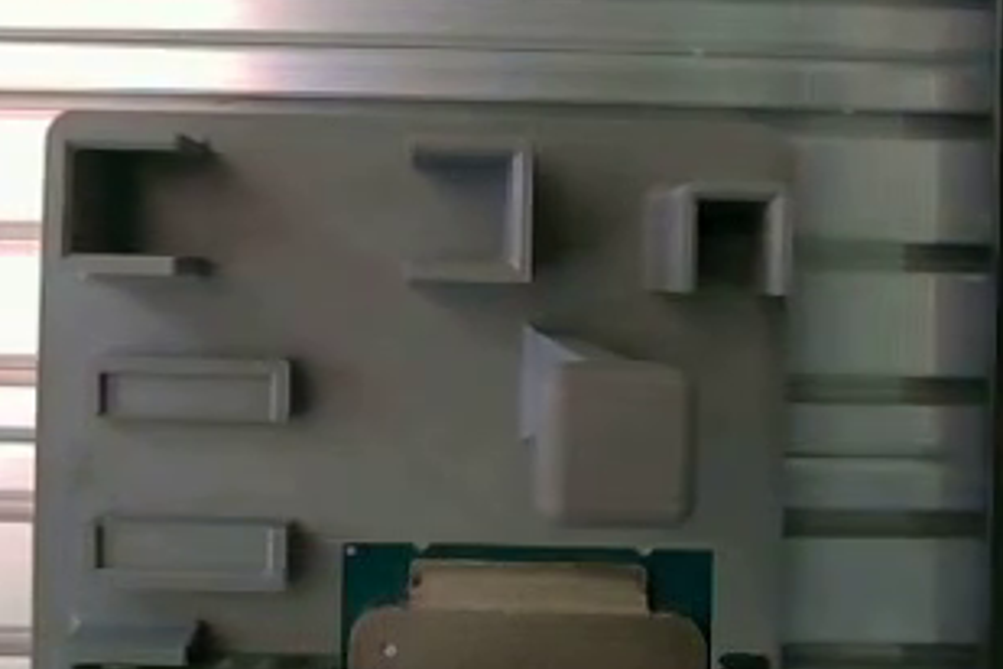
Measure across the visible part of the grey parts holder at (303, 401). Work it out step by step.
True size ≈ 21.7 cm
Opposite edges: (41, 464), (781, 476)
Apparent size = √((781 − 41)² + (476 − 464)²) = 740 px
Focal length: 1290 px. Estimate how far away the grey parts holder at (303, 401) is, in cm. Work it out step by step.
Depth = focal length × true size / apparent size = 1290 × 21.7 / 740 = 37.8 cm
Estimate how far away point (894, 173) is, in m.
0.387
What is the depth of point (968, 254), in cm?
38.8
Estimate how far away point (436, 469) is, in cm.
37.6
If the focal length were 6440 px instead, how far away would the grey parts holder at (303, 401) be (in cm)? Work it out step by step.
Depth = focal length × true size / apparent size = 6440 × 21.7 / 740 = 188.8 cm
